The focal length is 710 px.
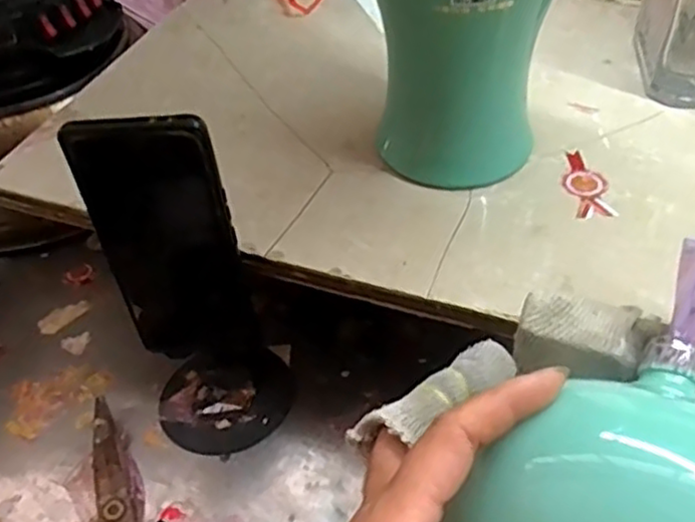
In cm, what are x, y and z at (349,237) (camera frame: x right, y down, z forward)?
(0.1, -1.4, 42.3)

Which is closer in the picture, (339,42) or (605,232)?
(605,232)

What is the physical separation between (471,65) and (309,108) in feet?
0.506

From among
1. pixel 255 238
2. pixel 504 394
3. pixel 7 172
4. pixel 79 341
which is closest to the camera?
pixel 504 394

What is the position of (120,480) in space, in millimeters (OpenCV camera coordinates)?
(-141, 136, 442)

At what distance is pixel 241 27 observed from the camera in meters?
0.603

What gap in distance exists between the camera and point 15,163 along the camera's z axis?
49.0cm

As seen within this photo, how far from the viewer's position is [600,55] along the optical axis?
537 millimetres

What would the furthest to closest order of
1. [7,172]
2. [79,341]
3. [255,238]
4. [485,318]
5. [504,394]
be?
[79,341], [7,172], [255,238], [485,318], [504,394]

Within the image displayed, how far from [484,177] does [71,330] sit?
0.339 metres

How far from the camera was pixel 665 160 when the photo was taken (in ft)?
1.487

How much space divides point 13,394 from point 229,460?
180 mm

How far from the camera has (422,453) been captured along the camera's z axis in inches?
9.10

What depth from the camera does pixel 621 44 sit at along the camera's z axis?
1.793ft

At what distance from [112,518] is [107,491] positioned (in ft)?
0.062

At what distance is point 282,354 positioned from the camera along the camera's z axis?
1.693ft

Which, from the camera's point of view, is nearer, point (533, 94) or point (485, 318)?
point (485, 318)

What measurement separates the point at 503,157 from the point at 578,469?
0.231 m

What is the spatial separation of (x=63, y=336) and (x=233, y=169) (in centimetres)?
20.5

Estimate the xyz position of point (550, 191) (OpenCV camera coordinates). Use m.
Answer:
(0.125, -0.043, 0.436)

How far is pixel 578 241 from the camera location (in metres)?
0.406

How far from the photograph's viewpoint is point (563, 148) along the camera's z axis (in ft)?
1.522

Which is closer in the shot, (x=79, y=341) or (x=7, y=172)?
(x=7, y=172)
